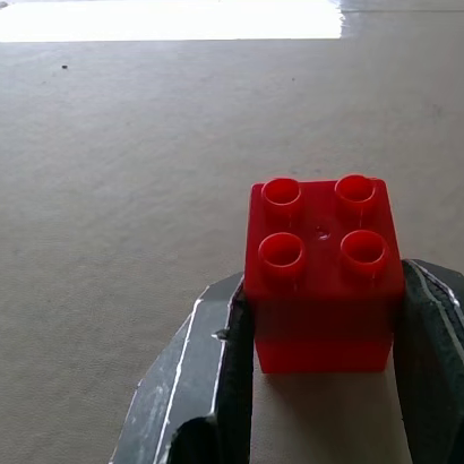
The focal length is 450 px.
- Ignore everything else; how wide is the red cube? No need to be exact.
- 29 mm
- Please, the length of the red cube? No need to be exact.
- 42 mm
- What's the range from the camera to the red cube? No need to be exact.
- 85 mm
